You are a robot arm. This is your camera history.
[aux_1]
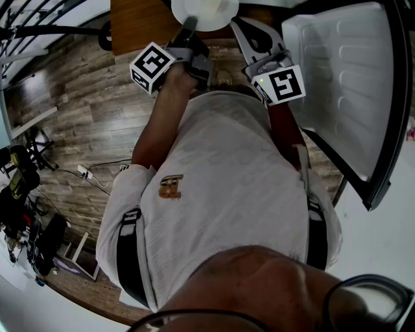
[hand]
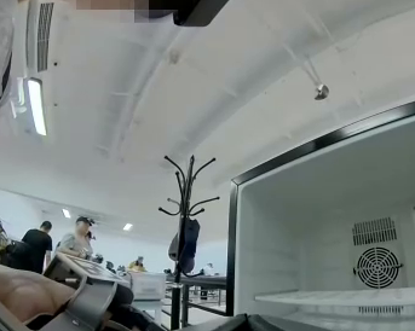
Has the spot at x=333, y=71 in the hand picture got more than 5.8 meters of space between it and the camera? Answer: No.
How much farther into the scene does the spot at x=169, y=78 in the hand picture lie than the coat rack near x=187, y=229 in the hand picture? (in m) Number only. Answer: 1.92
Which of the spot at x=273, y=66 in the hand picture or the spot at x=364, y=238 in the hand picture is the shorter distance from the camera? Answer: spot at x=364, y=238 in the hand picture
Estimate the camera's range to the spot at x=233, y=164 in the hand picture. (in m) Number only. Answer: 4.30
